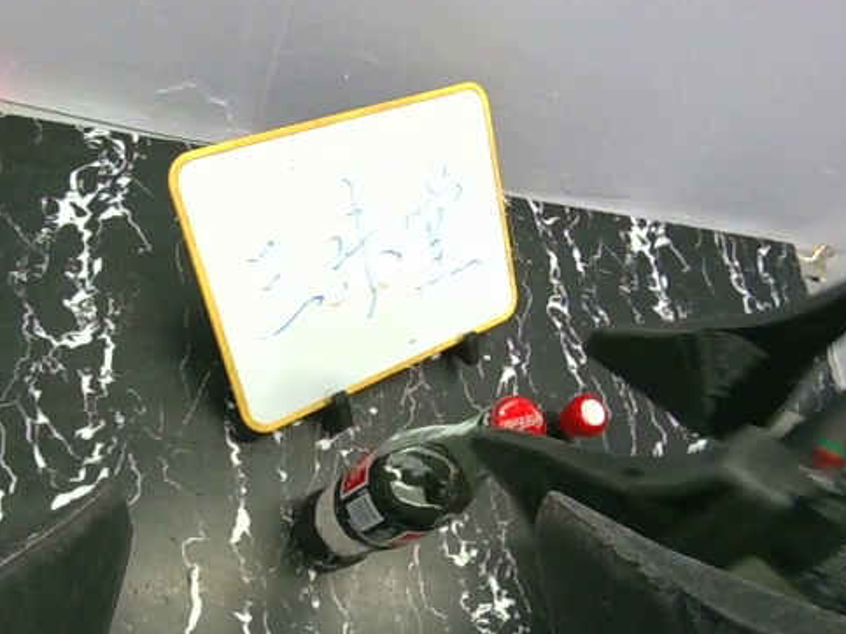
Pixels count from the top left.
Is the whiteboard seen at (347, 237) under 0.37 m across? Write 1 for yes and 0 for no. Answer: 1
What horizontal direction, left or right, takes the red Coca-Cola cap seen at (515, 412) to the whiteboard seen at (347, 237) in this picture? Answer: left
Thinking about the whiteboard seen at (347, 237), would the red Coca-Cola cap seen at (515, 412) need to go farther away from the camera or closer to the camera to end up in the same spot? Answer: farther
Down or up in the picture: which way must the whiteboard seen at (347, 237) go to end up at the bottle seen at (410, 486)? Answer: down
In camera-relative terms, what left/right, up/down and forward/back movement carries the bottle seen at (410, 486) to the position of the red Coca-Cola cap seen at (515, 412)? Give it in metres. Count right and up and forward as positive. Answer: +0.039, +0.039, -0.071
